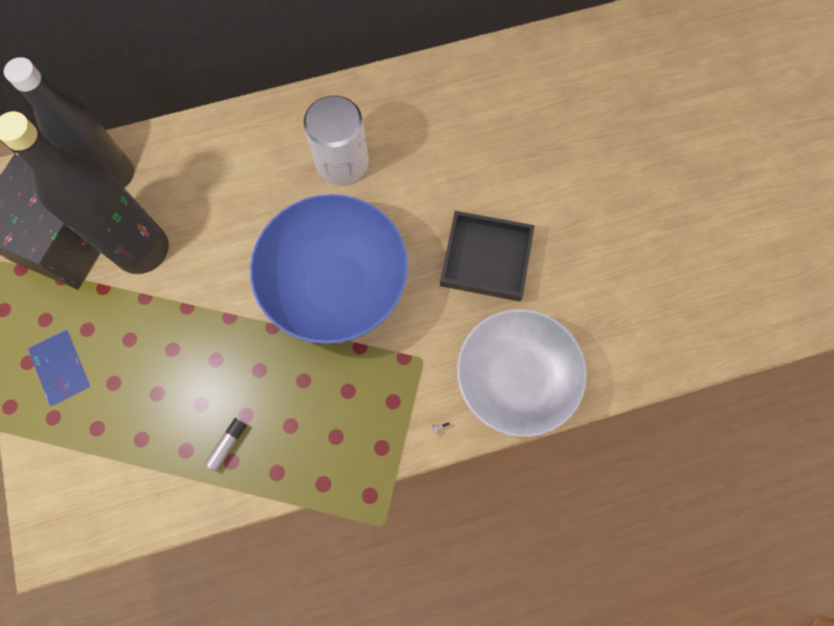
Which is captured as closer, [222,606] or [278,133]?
[278,133]

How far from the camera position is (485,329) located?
2.791ft

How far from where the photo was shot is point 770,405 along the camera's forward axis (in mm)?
1642

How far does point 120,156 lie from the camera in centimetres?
90.0

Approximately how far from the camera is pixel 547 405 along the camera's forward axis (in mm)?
840

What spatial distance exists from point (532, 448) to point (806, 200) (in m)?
0.880

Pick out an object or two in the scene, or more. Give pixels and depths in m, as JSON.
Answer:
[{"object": "bowl", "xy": [328, 268], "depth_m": 0.898}, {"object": "can", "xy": [336, 139], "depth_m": 0.833}]

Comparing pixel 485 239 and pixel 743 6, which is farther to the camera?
pixel 743 6

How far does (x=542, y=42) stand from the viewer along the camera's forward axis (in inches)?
39.39

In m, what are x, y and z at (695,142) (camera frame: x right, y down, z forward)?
(0.394, -0.241, 0.952)

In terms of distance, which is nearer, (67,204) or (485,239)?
(67,204)

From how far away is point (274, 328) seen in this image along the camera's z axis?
0.878m

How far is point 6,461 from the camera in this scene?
0.834 metres

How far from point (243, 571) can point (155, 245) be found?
0.956 meters

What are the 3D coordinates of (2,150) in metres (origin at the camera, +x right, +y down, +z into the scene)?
(-1.140, -0.446, 1.853)

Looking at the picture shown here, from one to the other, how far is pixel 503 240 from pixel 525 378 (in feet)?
0.625

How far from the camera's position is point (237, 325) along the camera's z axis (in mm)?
880

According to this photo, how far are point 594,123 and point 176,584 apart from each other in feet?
4.356
